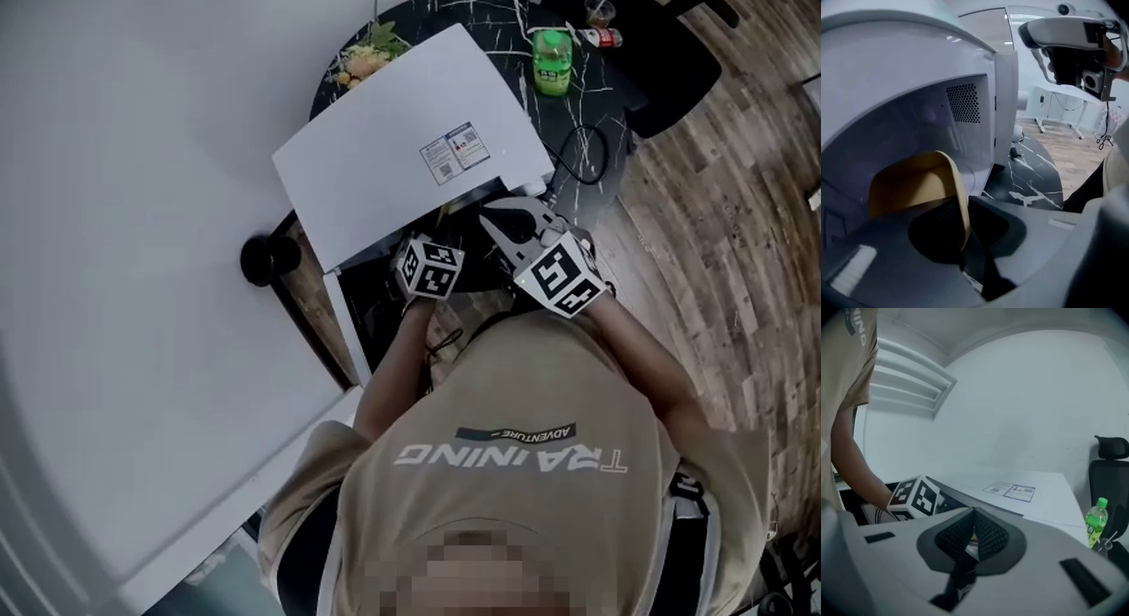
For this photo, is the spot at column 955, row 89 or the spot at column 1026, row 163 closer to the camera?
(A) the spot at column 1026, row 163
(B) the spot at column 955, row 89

(B) the spot at column 955, row 89

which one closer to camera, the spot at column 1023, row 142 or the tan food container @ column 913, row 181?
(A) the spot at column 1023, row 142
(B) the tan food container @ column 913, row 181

(B) the tan food container @ column 913, row 181

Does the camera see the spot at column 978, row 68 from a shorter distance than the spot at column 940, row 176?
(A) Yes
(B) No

(A) Yes

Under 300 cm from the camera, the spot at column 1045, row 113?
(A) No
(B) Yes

(B) Yes

